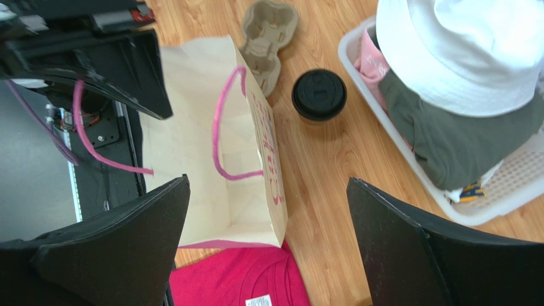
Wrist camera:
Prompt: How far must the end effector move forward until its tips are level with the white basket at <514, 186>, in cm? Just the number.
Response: 14

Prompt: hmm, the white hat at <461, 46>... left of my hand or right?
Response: right

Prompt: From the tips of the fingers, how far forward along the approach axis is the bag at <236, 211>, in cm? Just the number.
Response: 16

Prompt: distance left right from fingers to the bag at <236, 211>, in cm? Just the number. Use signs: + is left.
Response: 6

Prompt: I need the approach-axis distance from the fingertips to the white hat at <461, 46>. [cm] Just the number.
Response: 25

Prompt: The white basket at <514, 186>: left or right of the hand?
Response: right

